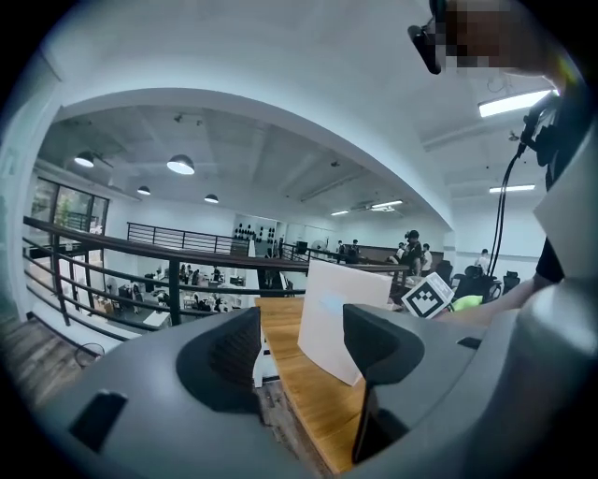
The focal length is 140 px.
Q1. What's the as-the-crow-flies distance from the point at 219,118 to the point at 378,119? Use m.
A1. 3.054 metres

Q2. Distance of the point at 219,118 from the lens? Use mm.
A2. 2228 millimetres

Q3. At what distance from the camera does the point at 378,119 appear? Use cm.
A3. 140.2 centimetres

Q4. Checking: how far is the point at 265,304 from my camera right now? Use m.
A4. 0.736 metres

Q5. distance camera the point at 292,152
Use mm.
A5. 3445 millimetres

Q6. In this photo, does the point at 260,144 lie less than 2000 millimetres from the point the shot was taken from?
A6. Nope

